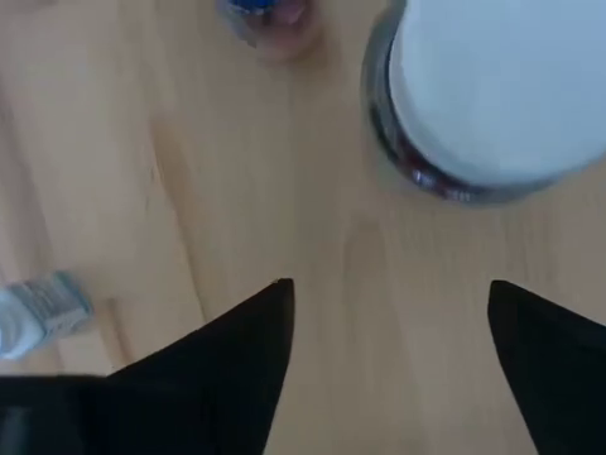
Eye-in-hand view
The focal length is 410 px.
[request] Hit the white-capped bottle at [28, 314] sideways toward the nearest side edge of the frame. Which way is that, left or right?
[reply] Left
[request] If only the right half of the picture were kept, would the white-capped bottle at [28, 314] be cropped out?
[reply] Yes
